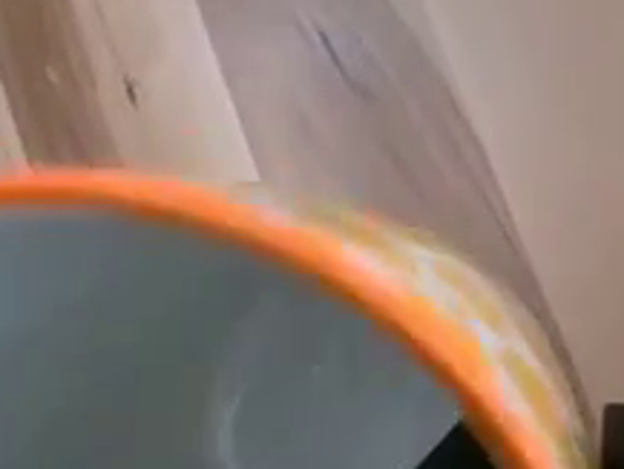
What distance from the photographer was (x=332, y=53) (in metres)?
0.197

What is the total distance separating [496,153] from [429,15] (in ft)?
0.107

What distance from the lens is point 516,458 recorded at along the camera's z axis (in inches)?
2.86

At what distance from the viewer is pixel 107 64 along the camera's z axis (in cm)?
20.7

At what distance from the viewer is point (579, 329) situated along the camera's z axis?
17.5 cm

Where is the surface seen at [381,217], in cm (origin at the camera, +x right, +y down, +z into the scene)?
(1.5, -0.3, 18.7)

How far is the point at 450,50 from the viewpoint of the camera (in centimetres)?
19.2

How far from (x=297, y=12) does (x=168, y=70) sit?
0.097ft

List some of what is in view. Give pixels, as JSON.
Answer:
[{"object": "orange lip", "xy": [473, 369]}]

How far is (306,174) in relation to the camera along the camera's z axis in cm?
19.3

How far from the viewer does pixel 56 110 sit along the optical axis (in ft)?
0.681

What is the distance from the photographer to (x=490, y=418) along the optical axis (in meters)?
0.073

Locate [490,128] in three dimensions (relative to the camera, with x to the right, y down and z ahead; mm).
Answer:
(37, -21, 187)
